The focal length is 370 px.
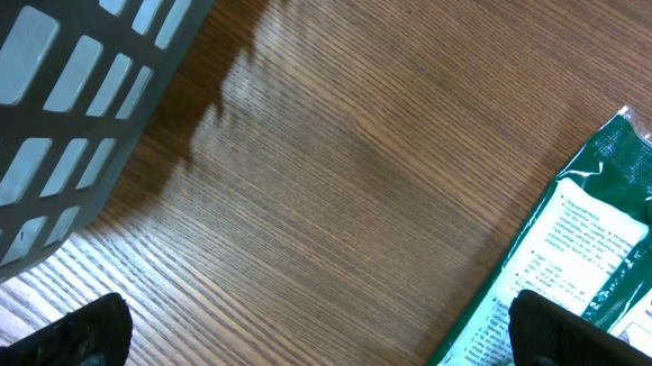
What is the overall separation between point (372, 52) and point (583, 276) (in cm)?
16.9

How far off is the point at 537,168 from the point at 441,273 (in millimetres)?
81

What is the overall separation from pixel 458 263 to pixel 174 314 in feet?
0.558

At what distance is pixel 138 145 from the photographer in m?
0.212

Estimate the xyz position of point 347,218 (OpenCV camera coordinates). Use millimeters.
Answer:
(13, 20, 211)

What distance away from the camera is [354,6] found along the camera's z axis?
0.672 ft

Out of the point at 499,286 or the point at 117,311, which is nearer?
the point at 117,311

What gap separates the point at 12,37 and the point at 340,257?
0.169 meters

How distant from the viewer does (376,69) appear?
206 millimetres

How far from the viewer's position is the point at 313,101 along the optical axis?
20.8cm

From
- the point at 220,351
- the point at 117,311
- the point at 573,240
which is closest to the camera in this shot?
the point at 117,311

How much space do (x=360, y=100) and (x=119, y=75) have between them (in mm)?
120

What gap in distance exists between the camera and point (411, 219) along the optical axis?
0.688 feet

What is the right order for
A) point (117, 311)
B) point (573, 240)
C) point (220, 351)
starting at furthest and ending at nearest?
point (220, 351), point (573, 240), point (117, 311)

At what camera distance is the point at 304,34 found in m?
0.206

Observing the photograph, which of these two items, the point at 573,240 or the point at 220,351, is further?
the point at 220,351

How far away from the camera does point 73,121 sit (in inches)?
5.74

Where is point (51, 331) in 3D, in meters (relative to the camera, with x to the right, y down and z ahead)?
(-0.053, 0.029, 0.069)

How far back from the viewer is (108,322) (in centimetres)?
8.2

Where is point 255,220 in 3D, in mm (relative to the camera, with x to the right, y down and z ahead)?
(-41, 22, 212)

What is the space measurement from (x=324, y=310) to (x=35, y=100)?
0.555ft

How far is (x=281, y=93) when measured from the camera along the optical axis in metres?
0.208

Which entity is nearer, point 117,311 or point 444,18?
point 117,311
